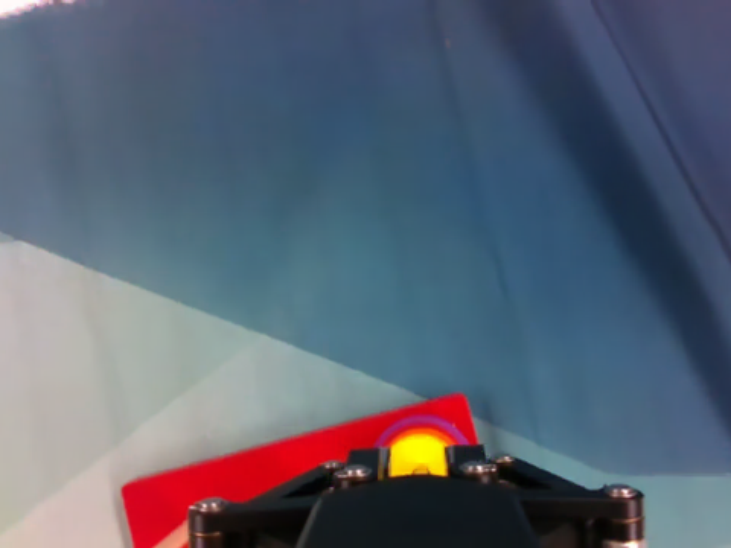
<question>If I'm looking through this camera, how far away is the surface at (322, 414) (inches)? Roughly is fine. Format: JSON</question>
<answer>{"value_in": 14}</answer>
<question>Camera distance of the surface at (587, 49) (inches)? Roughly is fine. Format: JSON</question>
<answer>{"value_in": 14}</answer>
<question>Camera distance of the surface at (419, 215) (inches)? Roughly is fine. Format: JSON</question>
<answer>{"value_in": 14}</answer>
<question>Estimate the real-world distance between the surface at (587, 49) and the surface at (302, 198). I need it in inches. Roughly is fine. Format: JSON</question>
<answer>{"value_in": 7}</answer>
